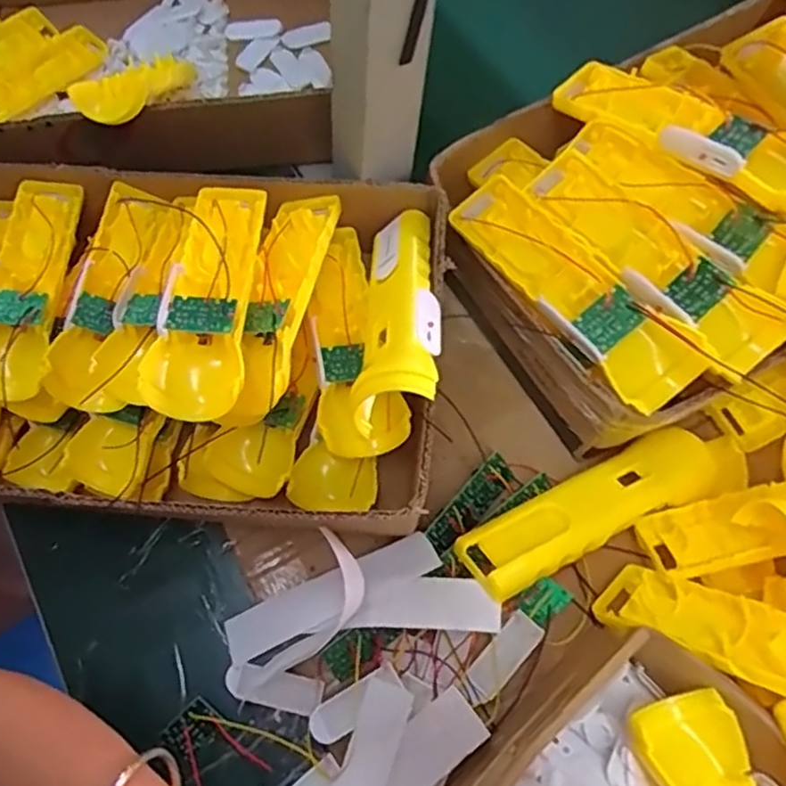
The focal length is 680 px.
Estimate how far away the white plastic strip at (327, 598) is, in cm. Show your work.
Endpoints: (227, 643), (434, 549)
Physical size ≈ 13.6 cm
Apparent size = √((434 − 227)² + (643 − 549)²) = 227 px
Distance from the camera = focal length × physical size ÷ apparent size = 680 × 13.6 ÷ 227 = 40.7 cm
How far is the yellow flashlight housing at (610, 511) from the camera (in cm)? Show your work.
Endpoints: (467, 570), (733, 443)
Physical size ≈ 17.6 cm
Apparent size = √((733 − 467)² + (570 − 443)²) = 295 px
Distance from the camera = focal length × physical size ÷ apparent size = 680 × 17.6 ÷ 295 = 40.6 cm
